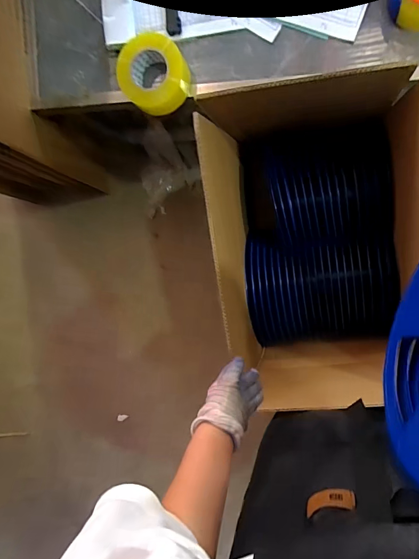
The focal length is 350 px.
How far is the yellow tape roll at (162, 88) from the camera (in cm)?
73.1
